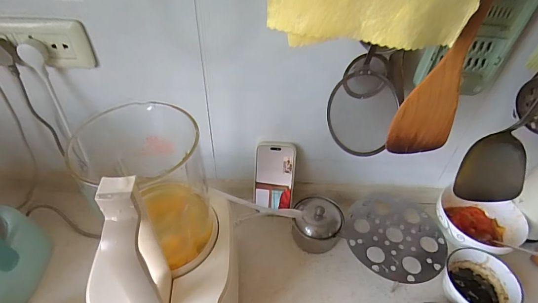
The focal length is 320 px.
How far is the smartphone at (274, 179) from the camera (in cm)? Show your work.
Opposite edges: (277, 141), (273, 208)
Real size parallel to the image plane: about 12.7 cm
Size in pixels = sqrt((277 - 273)^2 + (208 - 141)^2) = 67 px
Distance = focal length * real size / size in pixels = 320 * 12.7 / 67 = 60.7 cm
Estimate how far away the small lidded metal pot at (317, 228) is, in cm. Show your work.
Opposite edges: (317, 196), (317, 253)
Real size parallel to the image plane: about 10.6 cm
Size in pixels = 253 - 196 = 57 px
Distance = focal length * real size / size in pixels = 320 * 10.6 / 57 = 59.5 cm
